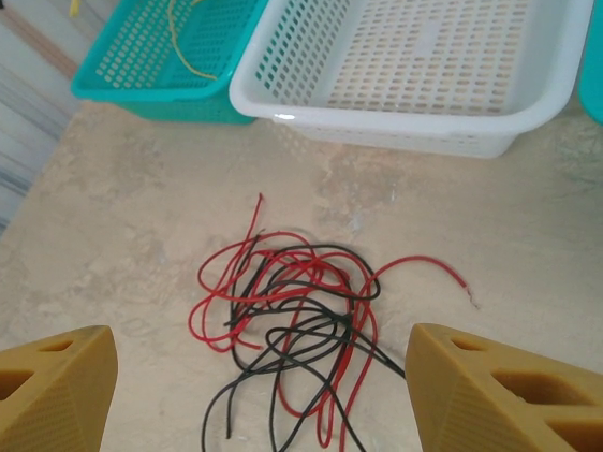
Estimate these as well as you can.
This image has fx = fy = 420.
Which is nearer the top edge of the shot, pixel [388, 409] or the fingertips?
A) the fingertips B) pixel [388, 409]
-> A
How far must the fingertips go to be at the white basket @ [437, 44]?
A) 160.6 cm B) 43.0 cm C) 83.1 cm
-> B
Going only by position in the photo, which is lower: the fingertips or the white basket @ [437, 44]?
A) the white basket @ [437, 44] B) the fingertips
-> B
